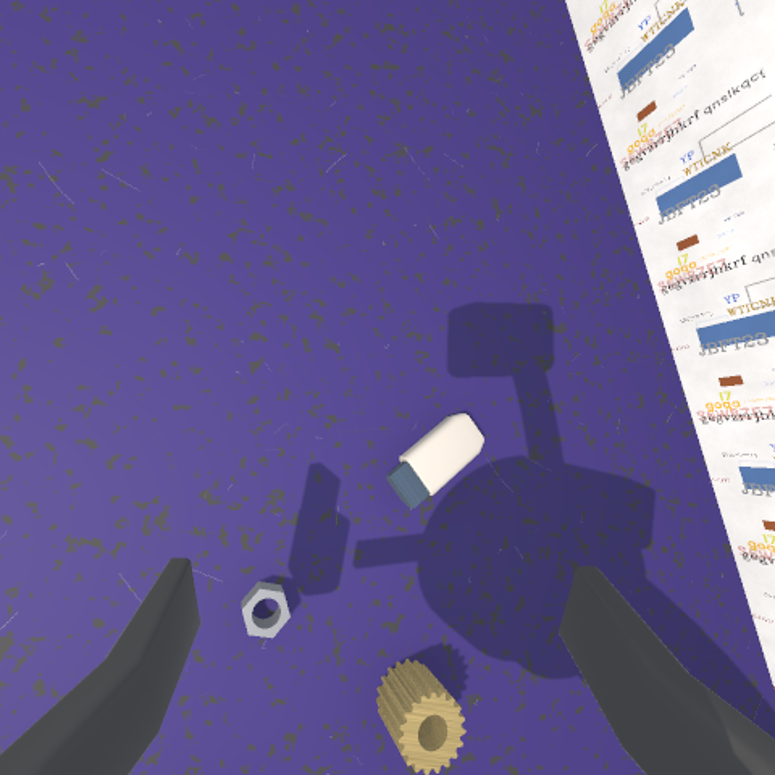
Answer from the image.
How much more forward travel do the fingers need to be level with the gear @ <410, 706> (centimeters)?
=> 2.5
Which is closer, the plug @ <435, 459> or the spot at pixel <307, 165>, to the gripper fingertips?
=> plug @ <435, 459>
Should the end effector go left or right so it's aligned with the gear @ <410, 706>?
=> right
Which way, and how far, should the hand shift sideways to be centered on the nut @ <275, 619> (centimeters)?
=> left: 3.4
How far ahead of the fingertips is the nut @ <275, 619>, measured along the gripper's pointing direction (centimeters)?
=> 4.1
Tell me whether the nut @ <275, 619> is above or below the gripper axis in the wrist view, and how far. [centimeters]
=> down: 5.7
